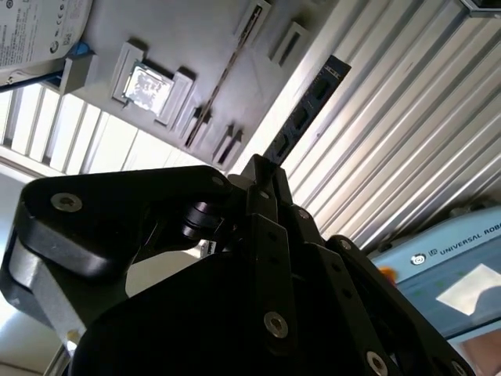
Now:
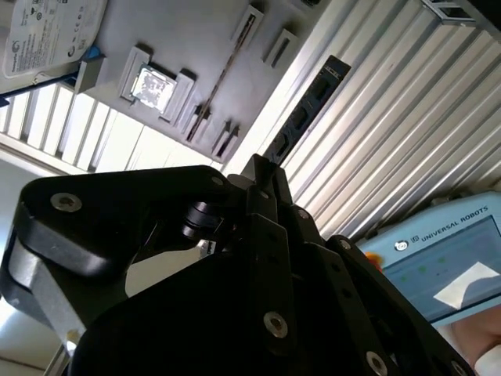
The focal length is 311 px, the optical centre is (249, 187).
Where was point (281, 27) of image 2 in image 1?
[290, 20]
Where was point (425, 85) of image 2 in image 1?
[448, 86]
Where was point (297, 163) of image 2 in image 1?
[305, 170]
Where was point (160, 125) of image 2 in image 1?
[156, 129]
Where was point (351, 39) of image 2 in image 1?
[367, 34]
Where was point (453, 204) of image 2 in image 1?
[475, 215]
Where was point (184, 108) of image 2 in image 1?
[182, 110]
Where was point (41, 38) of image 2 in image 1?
[14, 31]
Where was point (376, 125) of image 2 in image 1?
[393, 129]
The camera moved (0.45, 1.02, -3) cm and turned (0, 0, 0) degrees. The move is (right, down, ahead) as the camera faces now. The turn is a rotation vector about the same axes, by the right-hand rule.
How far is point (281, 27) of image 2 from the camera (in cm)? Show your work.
In image 1: (290, 20)
Lens distortion: small
With the camera's turn undone = (290, 20) rotated by (0, 0, 0) degrees = (290, 20)
Parallax in x = 290 - 281 = 9 px, too small to triangulate
Depth: about 29.1 cm
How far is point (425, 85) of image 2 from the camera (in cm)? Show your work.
In image 1: (448, 86)
Lens distortion: small
With the camera's turn undone = (448, 86) rotated by (0, 0, 0) degrees = (448, 86)
Parallax in x = 448 - 425 = 23 px
Pixels from centre = 448 - 249 = 199 px
Depth = (focal length * move right - pixels from centre * move ahead) / parallax = (311 * 0.45 - 199 * (-3)) / 23 = (139.95 - (-597)) / 23 = 736.95 / 23 = 32.0 cm
